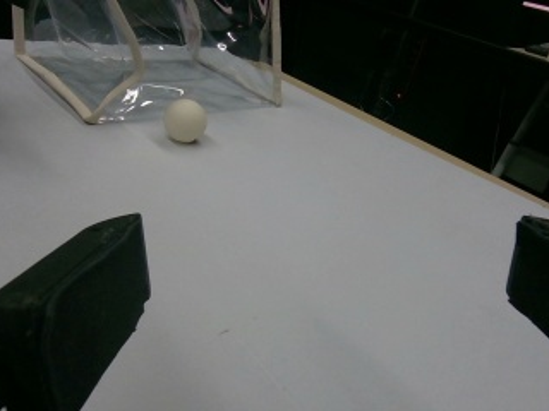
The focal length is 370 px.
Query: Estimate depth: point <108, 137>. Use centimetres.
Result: Roughly 34.2 centimetres.
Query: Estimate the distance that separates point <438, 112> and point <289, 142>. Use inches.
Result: Roughly 62.9 inches.
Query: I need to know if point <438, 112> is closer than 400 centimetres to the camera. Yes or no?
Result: Yes.
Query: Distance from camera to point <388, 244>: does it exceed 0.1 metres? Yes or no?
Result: Yes.
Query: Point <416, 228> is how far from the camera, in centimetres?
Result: Roughly 31.3 centimetres.
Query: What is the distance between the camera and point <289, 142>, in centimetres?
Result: Roughly 40.9 centimetres.
